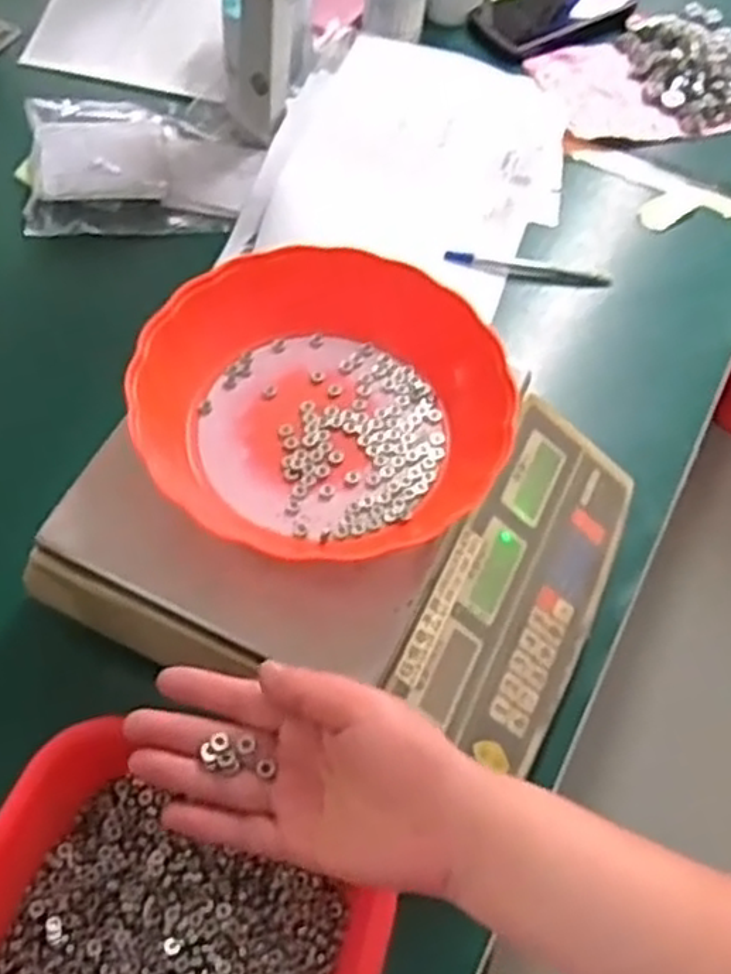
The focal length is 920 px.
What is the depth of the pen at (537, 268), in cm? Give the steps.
Edges: (443, 257), (610, 285)
Physical size parallel to the image plane ≈ 14.2 cm
Size in pixels = √((610 - 443)² + (285 - 257)²) = 169 px
Depth = focal length · physical size / size in pixels = 920 · 14.2 / 169 = 77.3 cm
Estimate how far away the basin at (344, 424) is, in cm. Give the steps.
Edges: (125, 404), (518, 404)
Physical size parallel to the image plane ≈ 22.7 cm
Size in pixels = 518 - 125 = 393 px
Depth = focal length · physical size / size in pixels = 920 · 22.7 / 393 = 53.1 cm
